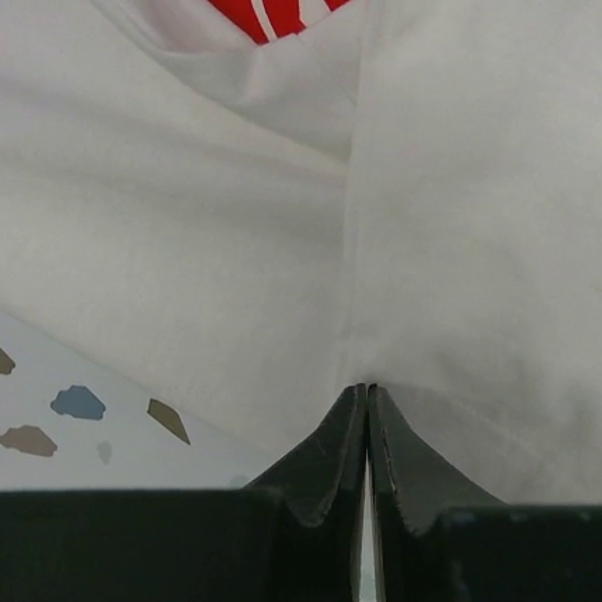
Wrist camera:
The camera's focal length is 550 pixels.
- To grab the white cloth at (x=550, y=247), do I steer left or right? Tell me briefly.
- The white cloth at (x=550, y=247)? right.
